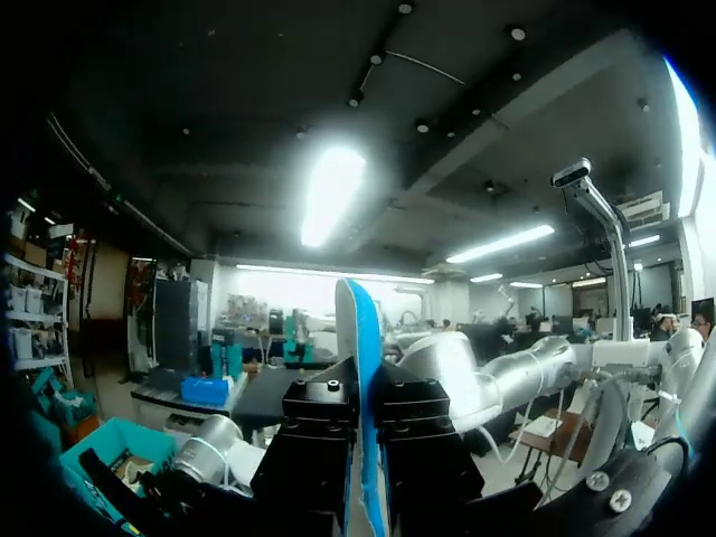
[request] Can you tell how far the surface at 537,283 is from the camera (feet)?
[reply] 19.8 ft
[request] Is it the surface at 550,217 or the surface at 459,360 that's closer to the camera?
[reply] the surface at 459,360
[request] Of the two, the surface at 549,157 and the surface at 510,167, which one is farther back?
[reply] the surface at 510,167
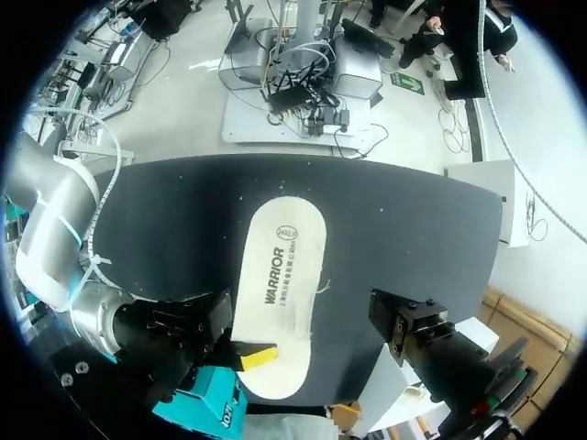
[request] Can you tell how far the surface at 241,179 is from the camera (feet)?
[reply] 1.0 ft
[request] Is it the surface at 335,120 or the insole at pixel 280,293 that's closer to the camera?
[reply] the insole at pixel 280,293
[request] Of the two, the surface at 378,192 and the surface at 184,153, which one is farther back?
[reply] the surface at 184,153
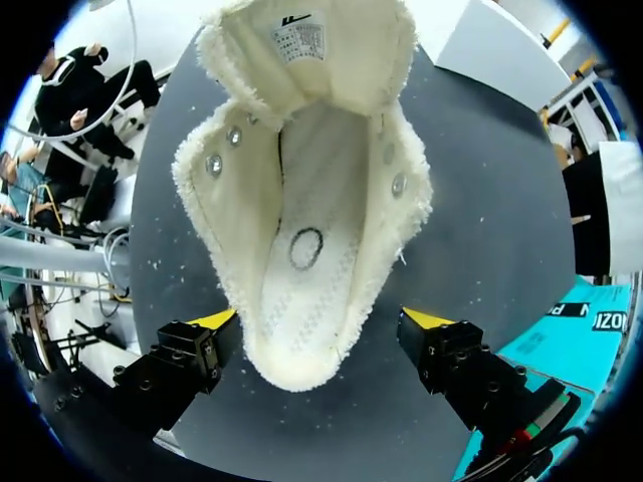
[request] Can you tell how far the surface at 200,90 is from the camera (feet)?
[reply] 0.6 ft
[request] Is it the surface at 280,83 or the surface at 490,203 that's closer to the camera?
[reply] the surface at 280,83
[request] Of the two, the surface at 259,88 and the surface at 292,163, which one is farther back?
[reply] the surface at 292,163
